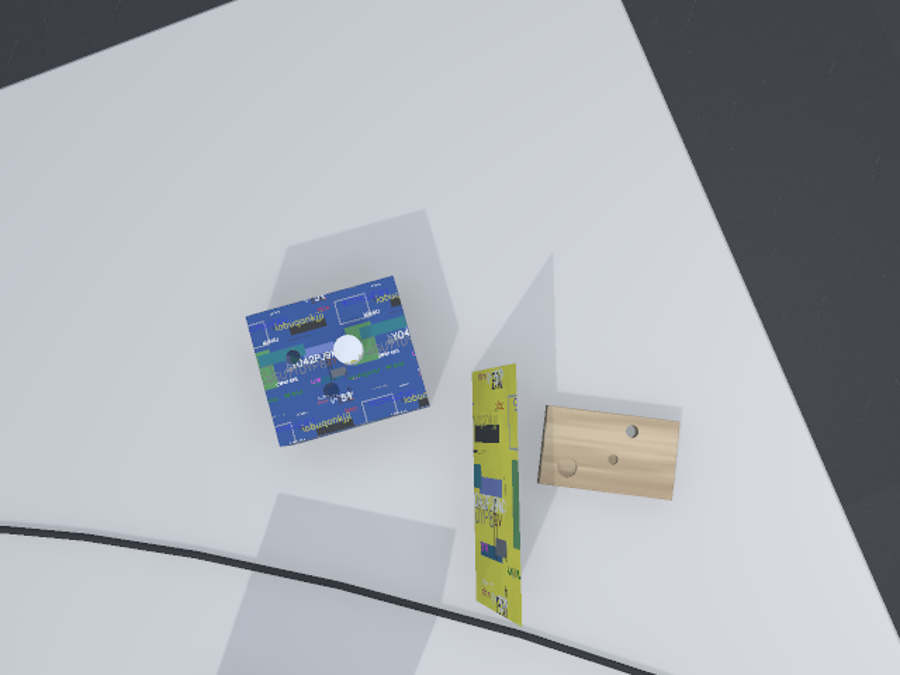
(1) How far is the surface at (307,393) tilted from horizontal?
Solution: 0 deg
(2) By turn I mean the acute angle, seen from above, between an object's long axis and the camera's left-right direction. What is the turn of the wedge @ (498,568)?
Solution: 89 deg
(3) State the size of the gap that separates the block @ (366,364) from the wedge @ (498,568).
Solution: 1 inch
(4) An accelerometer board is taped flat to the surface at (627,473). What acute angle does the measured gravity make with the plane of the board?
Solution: 90 deg
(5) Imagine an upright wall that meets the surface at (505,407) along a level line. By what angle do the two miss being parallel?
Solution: 15 deg
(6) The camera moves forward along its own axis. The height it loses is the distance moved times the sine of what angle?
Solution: 85 deg
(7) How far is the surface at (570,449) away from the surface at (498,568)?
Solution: 3 inches
